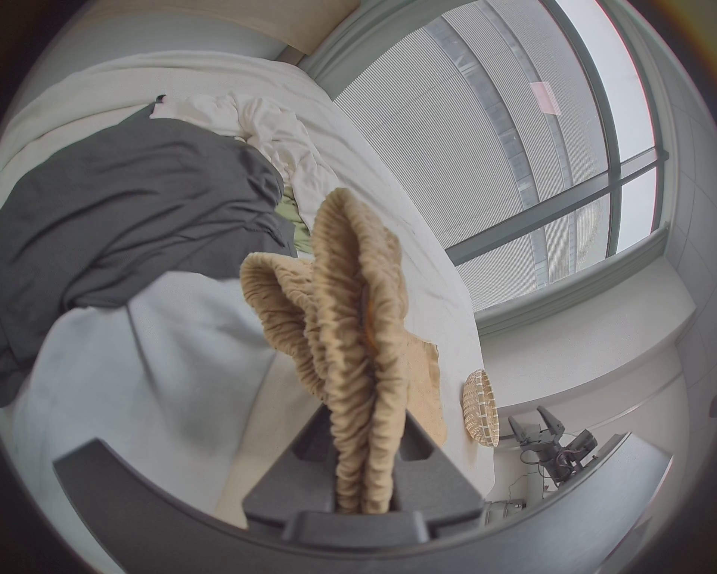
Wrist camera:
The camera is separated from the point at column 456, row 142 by 89.9cm.
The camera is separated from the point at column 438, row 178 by 108.9cm.
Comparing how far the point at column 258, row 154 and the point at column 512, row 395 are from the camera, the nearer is the point at column 258, row 154.
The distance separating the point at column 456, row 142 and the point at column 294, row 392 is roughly 136.2cm.
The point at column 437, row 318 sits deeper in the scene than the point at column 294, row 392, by 40.8cm.
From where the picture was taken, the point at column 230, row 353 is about 13.4cm away.
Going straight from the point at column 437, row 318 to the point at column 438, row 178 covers 98.0cm.
